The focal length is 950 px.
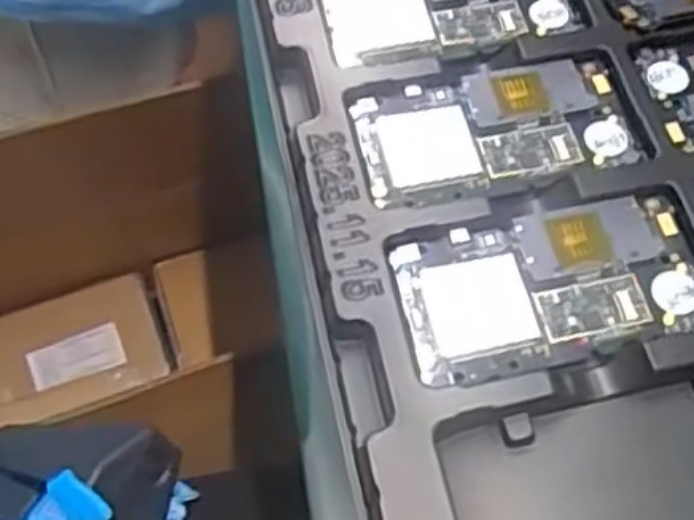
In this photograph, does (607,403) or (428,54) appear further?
(428,54)

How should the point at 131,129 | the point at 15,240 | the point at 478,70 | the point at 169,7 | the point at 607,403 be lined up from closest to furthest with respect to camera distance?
1. the point at 607,403
2. the point at 478,70
3. the point at 131,129
4. the point at 15,240
5. the point at 169,7

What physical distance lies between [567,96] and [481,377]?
153 mm

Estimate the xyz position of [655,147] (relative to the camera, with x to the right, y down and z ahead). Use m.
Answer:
(0.143, -0.052, 0.427)

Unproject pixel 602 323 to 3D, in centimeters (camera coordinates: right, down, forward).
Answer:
(10.5, 2.6, 38.6)

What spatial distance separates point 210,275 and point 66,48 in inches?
23.33

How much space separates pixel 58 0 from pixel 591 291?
929 mm

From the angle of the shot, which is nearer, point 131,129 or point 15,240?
point 131,129

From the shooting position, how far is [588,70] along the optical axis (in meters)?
0.451

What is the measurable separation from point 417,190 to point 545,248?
6.2 cm

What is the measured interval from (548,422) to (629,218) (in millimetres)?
100

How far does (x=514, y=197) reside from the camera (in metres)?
0.418

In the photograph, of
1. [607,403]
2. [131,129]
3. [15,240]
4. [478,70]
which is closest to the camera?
[607,403]

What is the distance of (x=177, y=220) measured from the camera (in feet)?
3.400

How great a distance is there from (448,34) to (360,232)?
5.24 inches

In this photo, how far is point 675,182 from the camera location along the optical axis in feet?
1.359

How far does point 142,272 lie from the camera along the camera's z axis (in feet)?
3.620

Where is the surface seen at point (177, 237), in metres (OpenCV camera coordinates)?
(-0.184, -0.026, 1.061)

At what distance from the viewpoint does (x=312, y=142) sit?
0.432 meters

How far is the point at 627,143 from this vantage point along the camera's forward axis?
1.411 ft

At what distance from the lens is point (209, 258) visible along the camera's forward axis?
3.624ft

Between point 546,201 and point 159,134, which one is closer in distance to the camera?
point 546,201

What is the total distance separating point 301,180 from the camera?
424mm
